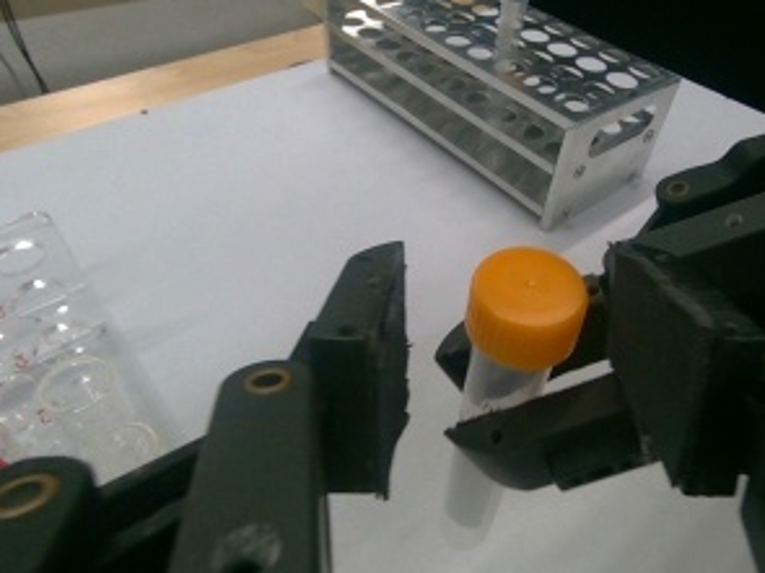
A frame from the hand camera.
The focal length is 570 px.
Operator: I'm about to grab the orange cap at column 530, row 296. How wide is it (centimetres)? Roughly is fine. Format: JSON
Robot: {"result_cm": 2}
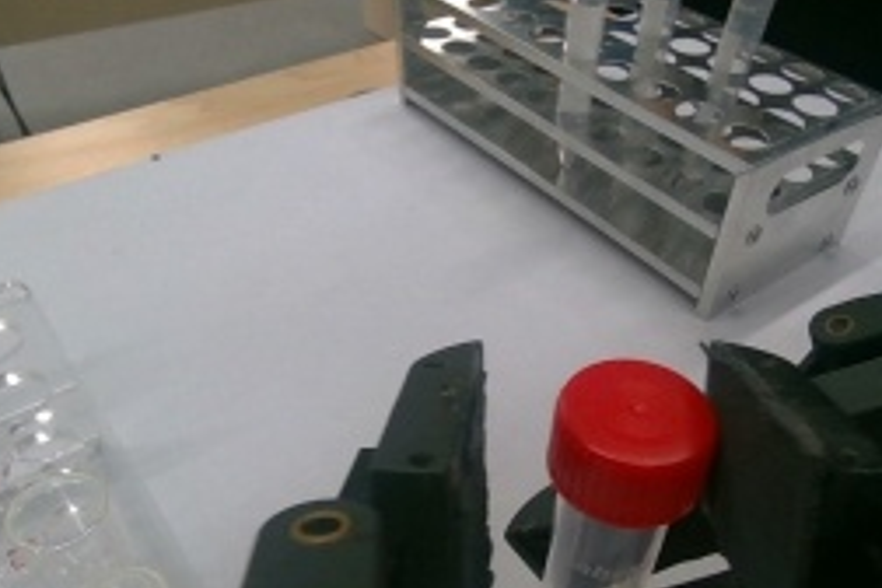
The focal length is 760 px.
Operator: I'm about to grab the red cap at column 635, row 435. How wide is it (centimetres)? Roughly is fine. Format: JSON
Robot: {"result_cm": 2}
